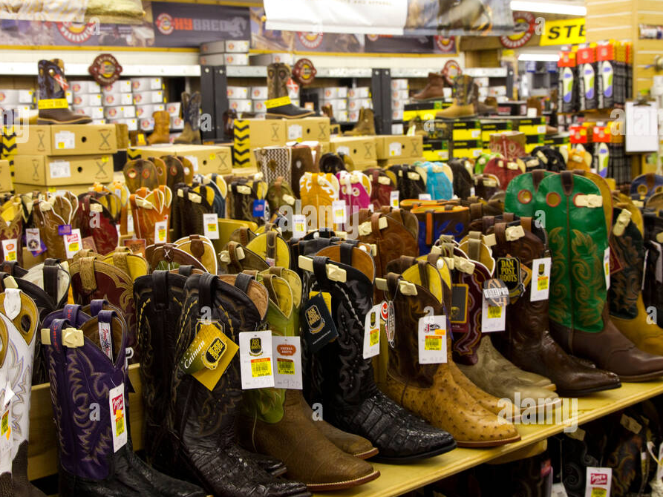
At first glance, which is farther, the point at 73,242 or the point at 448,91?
the point at 448,91

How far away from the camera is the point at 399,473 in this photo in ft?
7.48

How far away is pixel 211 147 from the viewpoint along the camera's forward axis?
6.92 metres

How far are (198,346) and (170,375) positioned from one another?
20 centimetres

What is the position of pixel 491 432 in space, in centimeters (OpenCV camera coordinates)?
(45, 52, 241)

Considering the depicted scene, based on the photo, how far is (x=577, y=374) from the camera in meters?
2.84

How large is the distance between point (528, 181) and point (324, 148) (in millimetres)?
3493

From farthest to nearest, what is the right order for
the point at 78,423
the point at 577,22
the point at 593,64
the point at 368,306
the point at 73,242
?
the point at 577,22 > the point at 593,64 > the point at 73,242 > the point at 368,306 > the point at 78,423

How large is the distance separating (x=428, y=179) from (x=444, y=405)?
2934 mm

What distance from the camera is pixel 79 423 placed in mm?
1900

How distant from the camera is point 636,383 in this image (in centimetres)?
297

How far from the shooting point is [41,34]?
11.8 metres

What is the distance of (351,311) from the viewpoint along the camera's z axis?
230 cm

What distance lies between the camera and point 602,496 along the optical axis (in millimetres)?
3064

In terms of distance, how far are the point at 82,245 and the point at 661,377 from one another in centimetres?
265

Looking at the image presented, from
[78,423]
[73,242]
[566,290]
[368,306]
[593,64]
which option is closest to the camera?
[78,423]

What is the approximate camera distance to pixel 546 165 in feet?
18.9

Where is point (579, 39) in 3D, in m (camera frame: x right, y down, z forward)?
(2.44, -2.06, 8.49)

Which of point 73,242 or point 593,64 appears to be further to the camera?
point 593,64

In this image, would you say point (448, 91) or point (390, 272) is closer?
point (390, 272)

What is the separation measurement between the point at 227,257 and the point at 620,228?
145cm

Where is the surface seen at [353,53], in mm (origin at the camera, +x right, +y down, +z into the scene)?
(398, -3503, 15361)

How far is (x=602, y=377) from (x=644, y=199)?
1821 mm
